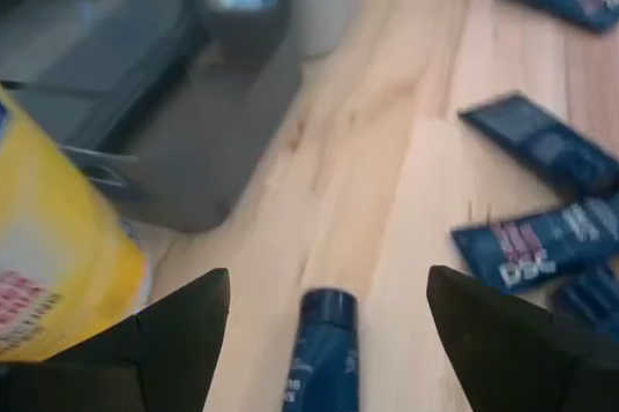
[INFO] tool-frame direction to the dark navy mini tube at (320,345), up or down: down
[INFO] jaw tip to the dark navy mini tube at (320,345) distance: 2.5 in
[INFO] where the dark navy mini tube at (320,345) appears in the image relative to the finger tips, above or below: below
